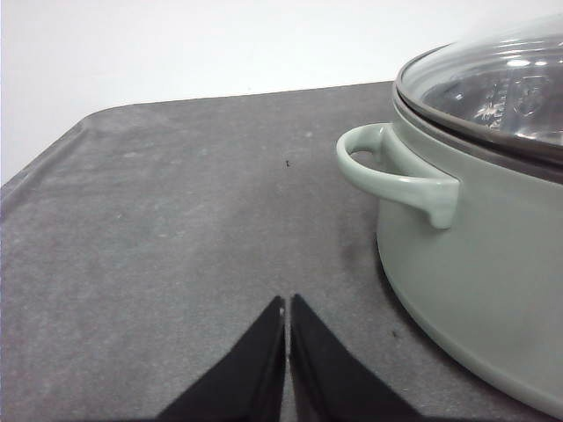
How far off is the lid located at <501, 83> from the point at <483, 217> (cm)? Leave out the unit.
Answer: 18.7
Figure out whether the point at <483, 217> or the lid located at <501, 83> is nearer the camera.
Answer: point at <483, 217>
What's the length of the vector from the point at <92, 16> to the point at <253, 120> (cm)? Leave out the unit.
Answer: 31.8
In three-dimensional space, how far apart are the point at <327, 227> and the point at <271, 316> (cm)? Leave out the unit.
Answer: 26.6
Please tell me the depth of the point at <327, 227> as seen from the camera. In cm, please. Leave out the unit.
Answer: 36.9
Measure the point at <89, 254> to the point at <371, 84>, straight line. In cm, please. Leave out the unit.
Answer: 54.8
Is it the case that the point at <271, 316> is closer to the camera than the point at <92, 16>?
Answer: Yep.
distance camera the point at <253, 120>
In cm, please. Leave out the unit.
Answer: 62.5
